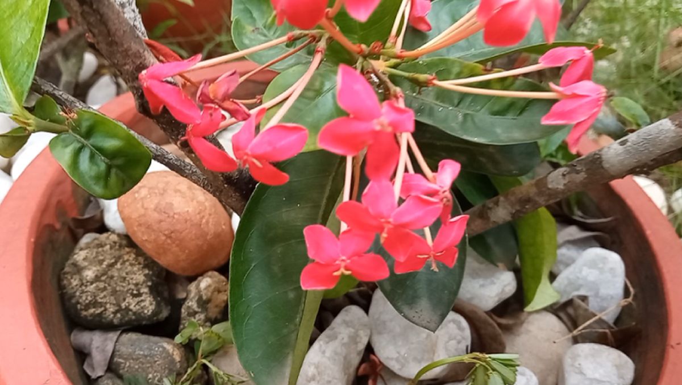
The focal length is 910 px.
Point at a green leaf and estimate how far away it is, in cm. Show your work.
Pixel: (476, 108)
Endpoints: (394, 79), (559, 129)
Apparent size = sqrt((559 - 394)**2 + (129 - 79)**2) = 172 px
True size ~ 7.6 cm
Depth = focal length * true size / apparent size = 910 * 7.6 / 172 = 40.2 cm
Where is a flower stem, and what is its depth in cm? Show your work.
Pixel: (498, 91)
Endpoints: (431, 83), (560, 97)
Apparent size = sqrt((560 - 431)**2 + (97 - 83)**2) = 130 px
True size ~ 5.1 cm
Depth = focal length * true size / apparent size = 910 * 5.1 / 130 = 35.7 cm
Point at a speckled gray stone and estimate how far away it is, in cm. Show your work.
Pixel: (113, 285)
Endpoints: (61, 271), (167, 299)
Apparent size = sqrt((167 - 61)**2 + (299 - 271)**2) = 110 px
True size ~ 6.1 cm
Depth = focal length * true size / apparent size = 910 * 6.1 / 110 = 50.5 cm
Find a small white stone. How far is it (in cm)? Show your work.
Pixel: (414, 340)
Endpoints: (371, 330), (466, 351)
Apparent size = sqrt((466 - 371)**2 + (351 - 330)**2) = 97 px
True size ~ 5.2 cm
Depth = focal length * true size / apparent size = 910 * 5.2 / 97 = 48.8 cm
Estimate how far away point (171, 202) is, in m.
0.503
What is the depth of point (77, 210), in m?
0.549
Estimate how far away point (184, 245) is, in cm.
50.0
